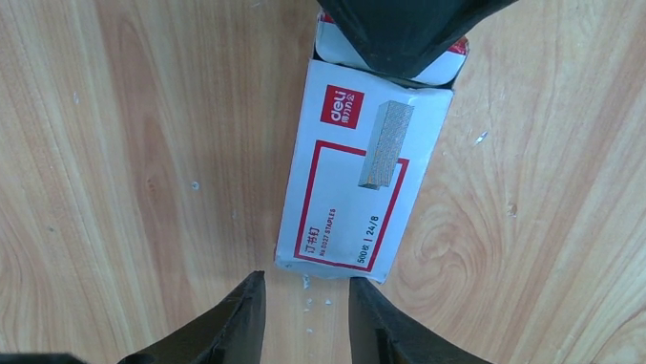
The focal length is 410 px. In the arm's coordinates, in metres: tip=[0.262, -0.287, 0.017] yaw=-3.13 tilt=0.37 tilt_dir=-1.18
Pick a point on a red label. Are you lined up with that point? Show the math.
Red label: at (343, 99)
Spot straight below the gripper: (308, 269)
Offset right in the image ≈ 0.010 m
Offset up in the image ≈ 0.067 m
Image right, in the arm's axes = (cos(yaw), sin(yaw)) = (cos(-3.13), sin(-3.13)) = (-1.000, -0.012)
Image up, in the arm's axes = (-sin(yaw), cos(yaw)) = (0.012, -1.000)
Move = offset right * image right + offset up * image up = 0.010 * (-1.000, -0.012) + 0.067 * (0.012, -1.000) = (-0.009, -0.067) m
Goal = tip + move = (0.262, -0.287) + (-0.009, -0.067) = (0.253, -0.354) m
Distance to move = sqrt((-0.009)^2 + (-0.067)^2) = 0.068 m
Lined up (within 0.02 m)? 0.068 >= 0.02, so no
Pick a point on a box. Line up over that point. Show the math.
Box: at (371, 115)
Spot straight below the gripper: (308, 269)
Offset right in the image ≈ 0.018 m
Offset up in the image ≈ 0.063 m
Image right, in the arm's axes = (cos(yaw), sin(yaw)) = (cos(-3.13), sin(-3.13)) = (-1.000, -0.012)
Image up, in the arm's axes = (-sin(yaw), cos(yaw)) = (0.012, -1.000)
Move = offset right * image right + offset up * image up = 0.018 * (-1.000, -0.012) + 0.063 * (0.012, -1.000) = (-0.017, -0.063) m
Goal = tip + move = (0.262, -0.287) + (-0.017, -0.063) = (0.245, -0.350) m
Distance to move = sqrt((-0.017)^2 + (-0.063)^2) = 0.065 m
Lined up to begin with (within 0.02 m)? 0.065 >= 0.02, so no
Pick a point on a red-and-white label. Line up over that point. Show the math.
Red-and-white label: at (345, 217)
Spot straight below the gripper: (308, 269)
Offset right in the image ≈ 0.012 m
Offset up in the image ≈ 0.031 m
Image right, in the arm's axes = (cos(yaw), sin(yaw)) = (cos(-3.13), sin(-3.13)) = (-1.000, -0.012)
Image up, in the arm's axes = (-sin(yaw), cos(yaw)) = (0.012, -1.000)
Move = offset right * image right + offset up * image up = 0.012 * (-1.000, -0.012) + 0.031 * (0.012, -1.000) = (-0.012, -0.031) m
Goal = tip + move = (0.262, -0.287) + (-0.012, -0.031) = (0.250, -0.318) m
Distance to move = sqrt((-0.012)^2 + (-0.031)^2) = 0.033 m
Lined up to begin with (within 0.02 m)? 0.033 >= 0.02, so no
